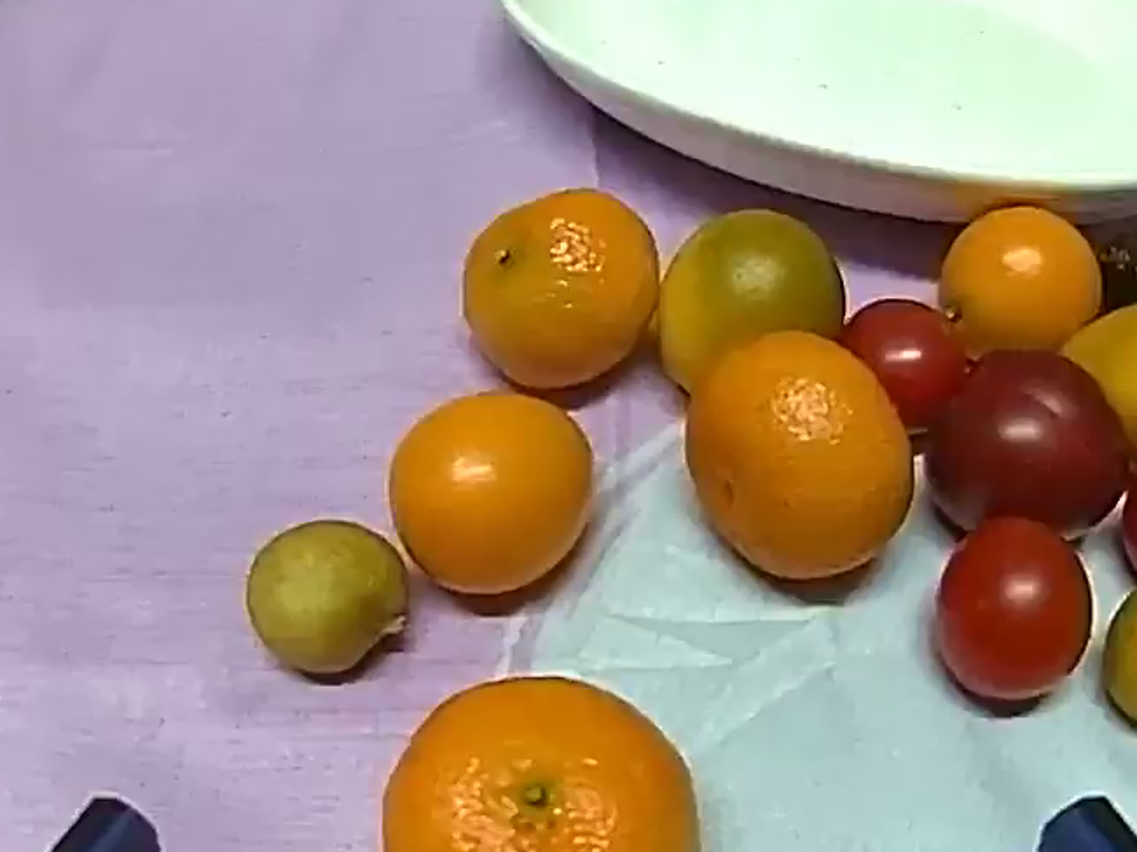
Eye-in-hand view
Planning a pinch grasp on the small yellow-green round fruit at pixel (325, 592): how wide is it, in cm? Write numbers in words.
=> three centimetres
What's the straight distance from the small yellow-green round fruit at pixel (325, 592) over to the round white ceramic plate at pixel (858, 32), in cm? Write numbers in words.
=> twenty-seven centimetres
